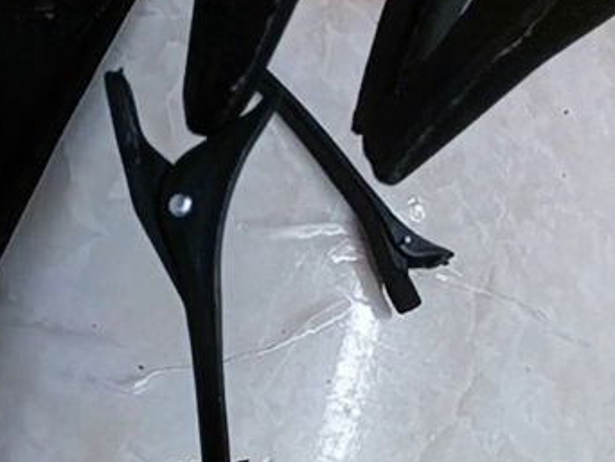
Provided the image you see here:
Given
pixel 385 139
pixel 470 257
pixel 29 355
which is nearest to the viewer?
pixel 385 139

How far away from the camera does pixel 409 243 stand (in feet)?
0.692

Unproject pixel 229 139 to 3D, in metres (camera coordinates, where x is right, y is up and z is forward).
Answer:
(-0.011, 0.013, 0.089)

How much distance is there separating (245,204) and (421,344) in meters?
0.078

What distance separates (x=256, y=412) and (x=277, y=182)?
0.252 ft

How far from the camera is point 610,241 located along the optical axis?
269 millimetres

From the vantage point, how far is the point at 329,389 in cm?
20.2

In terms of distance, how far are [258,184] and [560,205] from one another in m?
0.136

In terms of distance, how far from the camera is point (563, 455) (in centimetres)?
22.9

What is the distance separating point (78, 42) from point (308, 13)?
0.096 metres

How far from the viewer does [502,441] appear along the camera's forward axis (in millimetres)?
220

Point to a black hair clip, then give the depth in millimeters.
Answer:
[202, 342], 88 millimeters

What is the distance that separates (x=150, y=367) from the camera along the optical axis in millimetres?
183

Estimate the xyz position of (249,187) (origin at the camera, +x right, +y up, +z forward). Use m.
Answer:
(-0.019, 0.014, 0.211)

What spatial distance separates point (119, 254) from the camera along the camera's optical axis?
0.621 feet

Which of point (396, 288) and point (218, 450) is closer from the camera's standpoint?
point (218, 450)

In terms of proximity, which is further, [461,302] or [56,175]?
[461,302]

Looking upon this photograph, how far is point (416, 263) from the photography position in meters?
0.217
